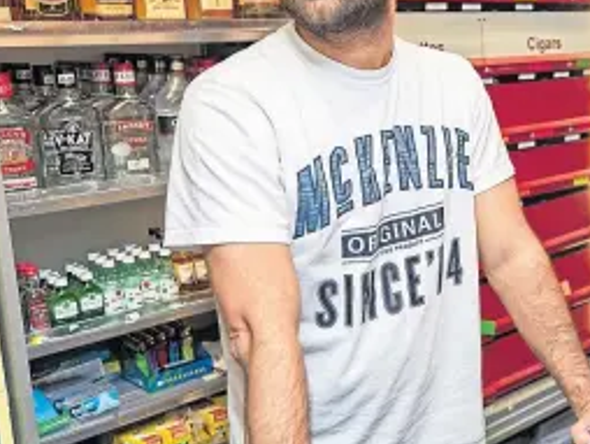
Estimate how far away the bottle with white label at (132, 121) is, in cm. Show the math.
Endpoints: (123, 61), (132, 179)
Real size ~ 25.6 cm
Apparent size = sqrt((132 - 123)**2 + (179 - 61)**2) = 118 px
Focal length ~ 850 px
Depth = focal length * real size / apparent size = 850 * 25.6 / 118 = 184.4 cm
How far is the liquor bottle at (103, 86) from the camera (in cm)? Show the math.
Endpoints: (95, 63), (101, 117)
Real size ~ 11.8 cm
Apparent size = sqrt((101 - 95)**2 + (117 - 63)**2) = 54 px
Depth = focal length * real size / apparent size = 850 * 11.8 / 54 = 185.7 cm
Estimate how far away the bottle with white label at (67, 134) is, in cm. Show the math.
Endpoints: (65, 66), (73, 185)
Real size ~ 24.4 cm
Apparent size = sqrt((73 - 65)**2 + (185 - 66)**2) = 119 px
Depth = focal length * real size / apparent size = 850 * 24.4 / 119 = 174.3 cm
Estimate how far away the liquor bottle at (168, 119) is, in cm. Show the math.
Endpoints: (184, 62), (160, 170)
Real size ~ 24.7 cm
Apparent size = sqrt((184 - 160)**2 + (170 - 62)**2) = 111 px
Depth = focal length * real size / apparent size = 850 * 24.7 / 111 = 189.1 cm
